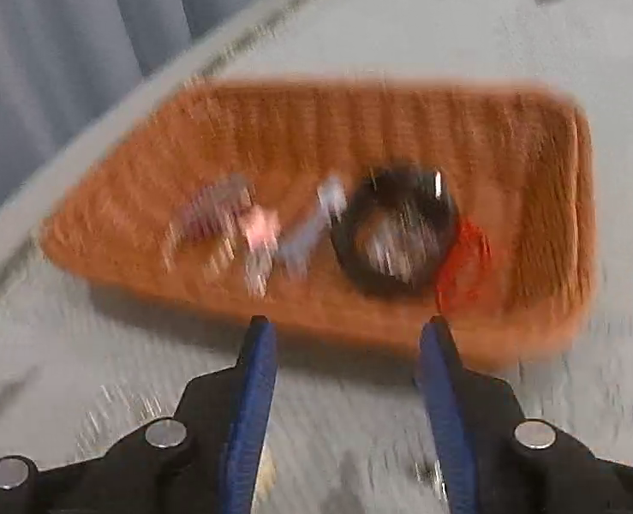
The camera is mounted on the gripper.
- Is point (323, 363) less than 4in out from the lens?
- No
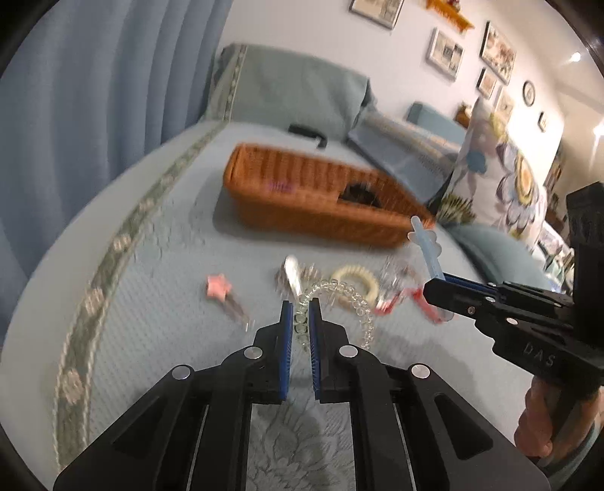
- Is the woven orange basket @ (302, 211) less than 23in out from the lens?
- Yes
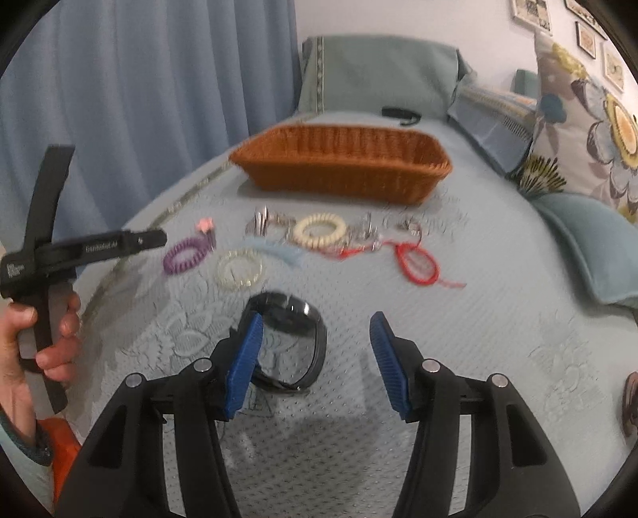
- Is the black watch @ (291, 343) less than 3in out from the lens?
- No
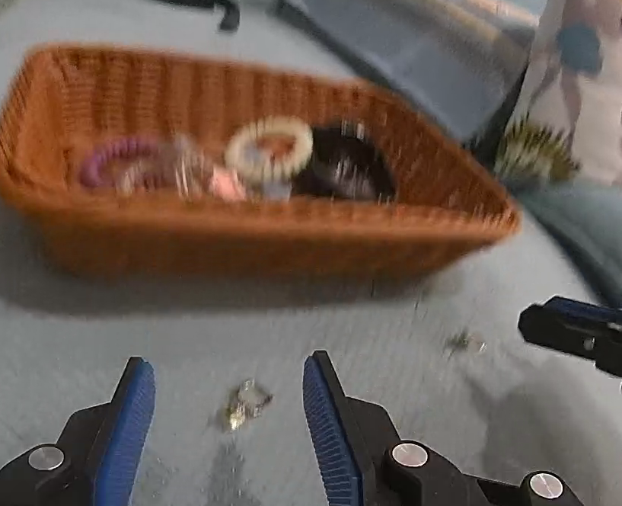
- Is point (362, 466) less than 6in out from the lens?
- Yes
